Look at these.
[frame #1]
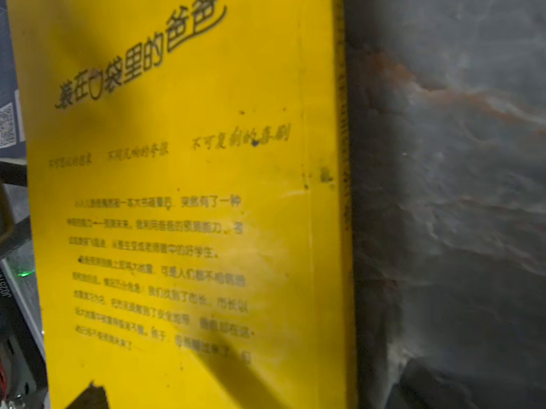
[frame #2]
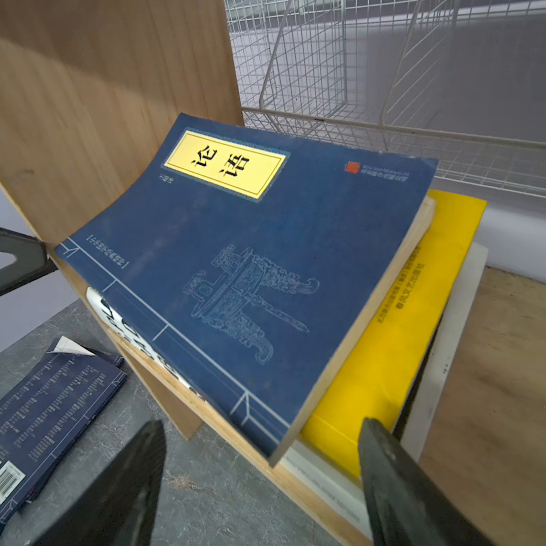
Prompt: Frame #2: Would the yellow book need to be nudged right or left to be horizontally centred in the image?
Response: left

